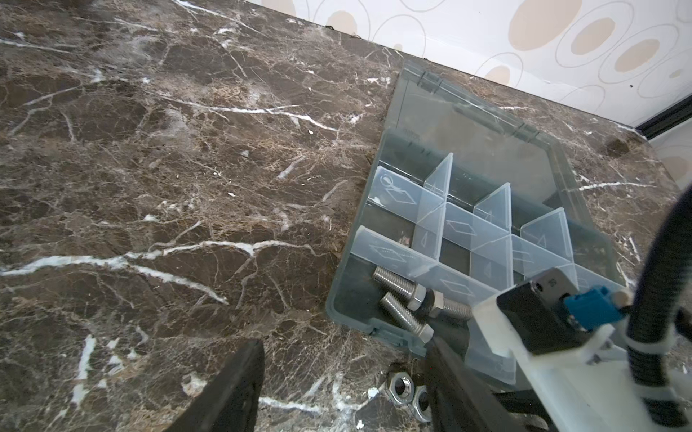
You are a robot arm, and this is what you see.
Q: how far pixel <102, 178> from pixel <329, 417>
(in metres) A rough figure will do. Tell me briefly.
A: Estimated: 0.28m.
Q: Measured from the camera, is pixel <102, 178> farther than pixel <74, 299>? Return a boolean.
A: True
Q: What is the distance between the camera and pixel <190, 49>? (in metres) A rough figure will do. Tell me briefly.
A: It's 0.31m away.
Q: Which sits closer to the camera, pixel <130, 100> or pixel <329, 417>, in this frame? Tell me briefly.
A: That's pixel <329, 417>.
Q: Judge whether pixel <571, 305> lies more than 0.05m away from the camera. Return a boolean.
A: True
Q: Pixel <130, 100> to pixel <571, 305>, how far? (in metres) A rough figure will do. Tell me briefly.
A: Around 0.40m, point to point.
